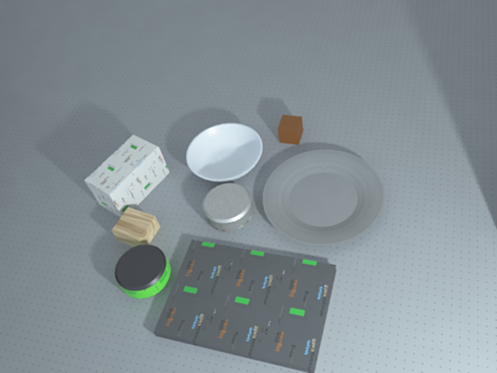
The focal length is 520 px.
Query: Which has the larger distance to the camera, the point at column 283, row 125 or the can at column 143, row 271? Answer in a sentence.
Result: Of the pair the point at column 283, row 125 and the can at column 143, row 271, the one farther out is the point at column 283, row 125.
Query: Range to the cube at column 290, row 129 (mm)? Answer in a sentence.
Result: The distance between the lens and the cube at column 290, row 129 is 956 millimetres.
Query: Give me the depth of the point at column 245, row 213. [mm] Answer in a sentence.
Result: From the viewpoint of this photo, the point at column 245, row 213 is 859 millimetres away.
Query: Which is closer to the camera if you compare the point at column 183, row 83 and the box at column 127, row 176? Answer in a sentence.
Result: Of the point at column 183, row 83 and the box at column 127, row 176, the camera is closer to the box at column 127, row 176.
